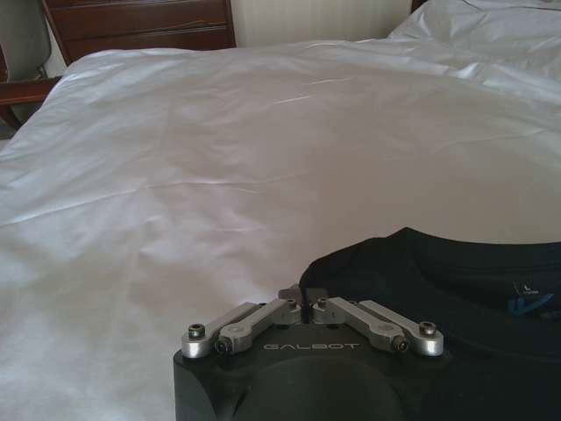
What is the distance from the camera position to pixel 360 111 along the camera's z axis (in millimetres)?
601

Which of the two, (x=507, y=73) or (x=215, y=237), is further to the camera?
(x=507, y=73)

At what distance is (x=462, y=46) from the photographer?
93.1 cm

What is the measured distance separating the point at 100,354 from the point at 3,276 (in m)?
0.166

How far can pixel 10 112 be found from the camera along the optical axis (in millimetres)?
2080

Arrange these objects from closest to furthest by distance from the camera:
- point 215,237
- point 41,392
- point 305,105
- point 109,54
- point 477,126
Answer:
point 41,392, point 215,237, point 477,126, point 305,105, point 109,54

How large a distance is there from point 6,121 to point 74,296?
2352mm

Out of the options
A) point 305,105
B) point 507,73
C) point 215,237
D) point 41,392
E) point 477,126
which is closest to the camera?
point 41,392

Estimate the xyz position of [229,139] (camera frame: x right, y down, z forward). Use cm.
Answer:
(-8.2, -12.0, 53.7)

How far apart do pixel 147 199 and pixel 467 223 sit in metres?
0.358

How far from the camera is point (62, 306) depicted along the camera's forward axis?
0.290 metres

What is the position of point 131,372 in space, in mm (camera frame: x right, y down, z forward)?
(-104, 107, 237)

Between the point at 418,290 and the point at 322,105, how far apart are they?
0.463 m

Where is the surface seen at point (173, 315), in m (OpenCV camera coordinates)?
(-0.087, 0.080, 0.278)

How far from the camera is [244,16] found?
2.680 meters

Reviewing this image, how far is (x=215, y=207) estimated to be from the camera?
395 millimetres

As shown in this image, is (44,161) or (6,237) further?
(44,161)

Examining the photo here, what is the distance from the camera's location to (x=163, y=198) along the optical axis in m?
0.409

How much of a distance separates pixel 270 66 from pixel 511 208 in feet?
2.162

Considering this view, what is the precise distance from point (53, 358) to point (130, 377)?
66mm

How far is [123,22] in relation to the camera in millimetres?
2160

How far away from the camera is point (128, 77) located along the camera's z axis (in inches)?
32.64

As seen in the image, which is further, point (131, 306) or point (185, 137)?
point (185, 137)
